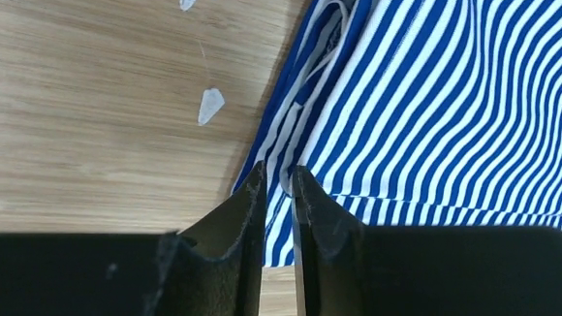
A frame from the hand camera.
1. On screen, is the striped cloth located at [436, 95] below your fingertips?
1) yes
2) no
2
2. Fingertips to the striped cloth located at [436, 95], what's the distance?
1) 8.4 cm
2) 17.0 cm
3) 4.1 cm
1
